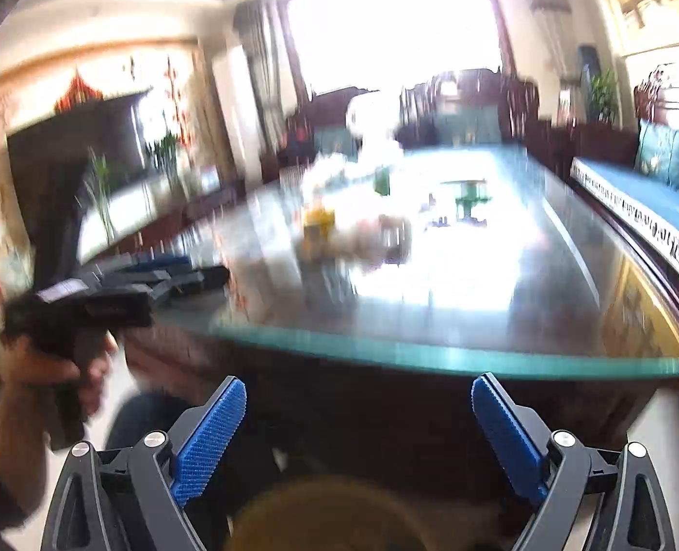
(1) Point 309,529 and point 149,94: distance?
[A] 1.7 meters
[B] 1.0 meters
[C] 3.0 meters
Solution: [C]
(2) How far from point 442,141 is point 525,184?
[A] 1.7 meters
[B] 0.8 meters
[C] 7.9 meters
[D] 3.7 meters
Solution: [A]
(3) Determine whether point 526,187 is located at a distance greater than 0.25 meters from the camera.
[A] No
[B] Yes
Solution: [B]
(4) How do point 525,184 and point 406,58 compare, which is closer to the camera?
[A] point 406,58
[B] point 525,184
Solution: [B]
